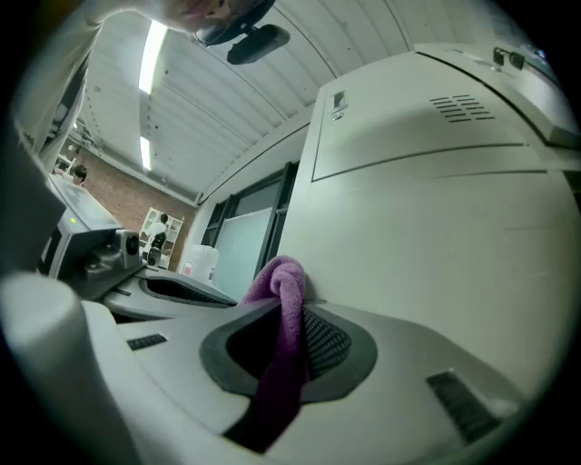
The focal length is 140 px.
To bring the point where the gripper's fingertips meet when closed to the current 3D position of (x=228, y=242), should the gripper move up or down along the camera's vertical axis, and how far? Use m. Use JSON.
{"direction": "down", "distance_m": 0.140}

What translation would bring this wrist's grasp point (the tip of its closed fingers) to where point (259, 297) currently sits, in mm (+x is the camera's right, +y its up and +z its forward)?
(-20, -4, 2)

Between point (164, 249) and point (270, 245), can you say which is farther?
point (164, 249)

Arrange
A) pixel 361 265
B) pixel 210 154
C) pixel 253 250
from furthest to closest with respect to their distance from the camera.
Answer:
pixel 210 154 → pixel 253 250 → pixel 361 265

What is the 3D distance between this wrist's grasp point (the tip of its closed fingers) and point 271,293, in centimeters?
1.0

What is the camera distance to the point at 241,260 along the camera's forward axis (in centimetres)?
166.2

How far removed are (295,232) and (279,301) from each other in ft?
0.250

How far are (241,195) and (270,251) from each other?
182.0cm

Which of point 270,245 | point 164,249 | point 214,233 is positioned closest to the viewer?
point 270,245

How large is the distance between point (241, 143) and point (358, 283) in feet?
7.615

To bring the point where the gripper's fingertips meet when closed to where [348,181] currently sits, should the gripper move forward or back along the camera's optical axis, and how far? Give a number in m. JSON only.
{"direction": "forward", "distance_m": 0.025}

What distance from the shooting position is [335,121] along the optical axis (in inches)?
7.43

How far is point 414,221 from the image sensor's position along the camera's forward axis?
0.261 ft

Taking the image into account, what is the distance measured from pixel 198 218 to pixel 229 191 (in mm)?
1377

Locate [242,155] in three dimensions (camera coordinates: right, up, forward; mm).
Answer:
(-792, 1221, 2023)

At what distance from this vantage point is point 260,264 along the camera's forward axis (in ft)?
4.036

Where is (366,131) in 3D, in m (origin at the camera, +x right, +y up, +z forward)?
(0.095, 0.125, 0.138)

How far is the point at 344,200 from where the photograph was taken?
0.127 m

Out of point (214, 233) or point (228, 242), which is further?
point (214, 233)

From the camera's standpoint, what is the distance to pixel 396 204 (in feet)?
0.303

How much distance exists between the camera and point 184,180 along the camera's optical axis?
2.979 m

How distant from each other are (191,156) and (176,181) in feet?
5.129

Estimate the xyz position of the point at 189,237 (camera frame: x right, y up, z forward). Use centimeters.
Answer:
(-279.0, -19.8, 325.8)

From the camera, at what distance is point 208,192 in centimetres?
315.0

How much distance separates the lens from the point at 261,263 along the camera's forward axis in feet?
4.008

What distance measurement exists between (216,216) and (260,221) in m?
2.086

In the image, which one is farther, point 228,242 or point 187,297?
point 228,242
